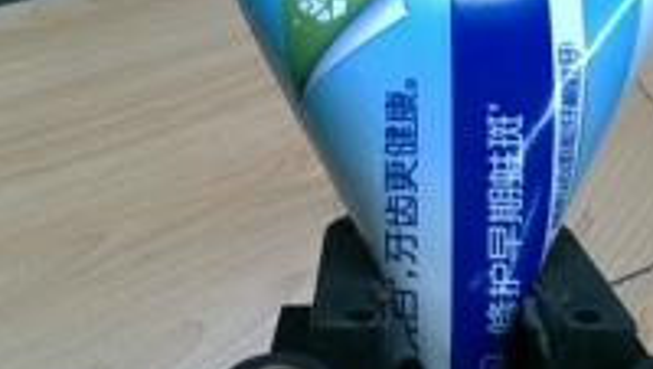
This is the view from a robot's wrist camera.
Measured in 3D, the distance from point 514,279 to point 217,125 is 31 cm.
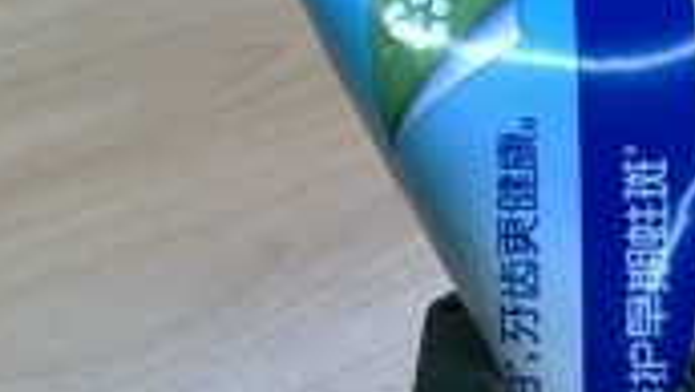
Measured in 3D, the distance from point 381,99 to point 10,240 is 18 cm.
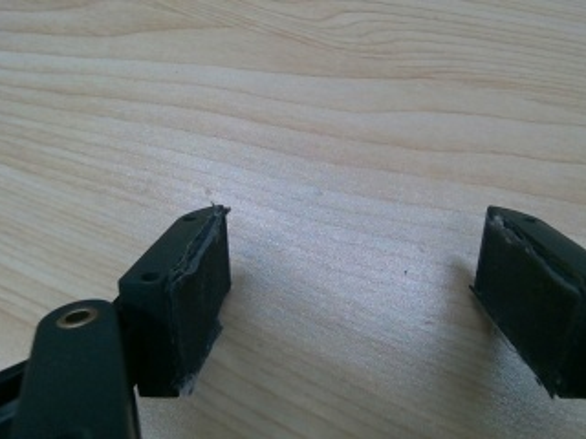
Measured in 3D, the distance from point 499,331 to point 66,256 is 12 cm.
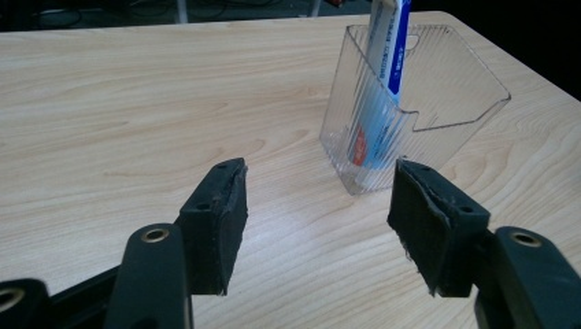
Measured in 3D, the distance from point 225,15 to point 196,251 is 192 cm.
